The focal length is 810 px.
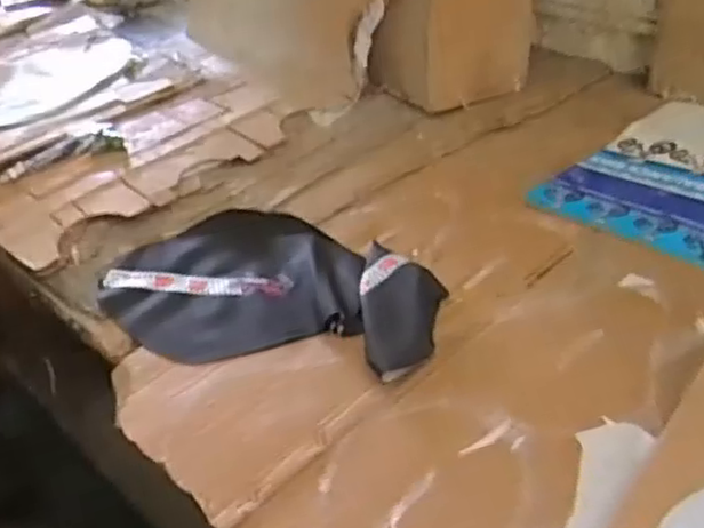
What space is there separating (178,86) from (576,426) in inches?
43.86

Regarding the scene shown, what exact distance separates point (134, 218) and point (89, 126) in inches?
12.90

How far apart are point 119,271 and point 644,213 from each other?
0.802 m

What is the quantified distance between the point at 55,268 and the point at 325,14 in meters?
0.752

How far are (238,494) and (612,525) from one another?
1.307 feet

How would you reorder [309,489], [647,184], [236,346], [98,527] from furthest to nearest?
[98,527]
[647,184]
[236,346]
[309,489]

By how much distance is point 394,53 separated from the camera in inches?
60.28

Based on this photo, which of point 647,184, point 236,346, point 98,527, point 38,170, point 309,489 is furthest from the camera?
point 98,527

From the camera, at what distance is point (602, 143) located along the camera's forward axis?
4.846 feet

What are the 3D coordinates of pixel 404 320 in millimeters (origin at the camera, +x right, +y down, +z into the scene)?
(66, 72, 1042)

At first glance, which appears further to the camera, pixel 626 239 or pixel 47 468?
pixel 47 468

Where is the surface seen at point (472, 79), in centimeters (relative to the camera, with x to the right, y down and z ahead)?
(22.6, -34.7, 150.9)

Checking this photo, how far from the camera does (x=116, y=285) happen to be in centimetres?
121.8

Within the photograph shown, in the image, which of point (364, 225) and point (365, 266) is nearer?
point (365, 266)

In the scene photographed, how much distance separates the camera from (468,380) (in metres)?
0.990

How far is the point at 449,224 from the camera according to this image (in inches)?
48.76

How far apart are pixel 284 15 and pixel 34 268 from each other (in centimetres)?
77.4

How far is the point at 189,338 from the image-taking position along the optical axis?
3.763ft

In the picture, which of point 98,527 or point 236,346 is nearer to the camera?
point 236,346

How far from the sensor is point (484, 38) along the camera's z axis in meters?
1.473

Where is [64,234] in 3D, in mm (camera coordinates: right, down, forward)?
(-465, -47, 1288)

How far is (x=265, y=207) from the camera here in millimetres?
1364

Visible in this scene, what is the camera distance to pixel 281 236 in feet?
4.137
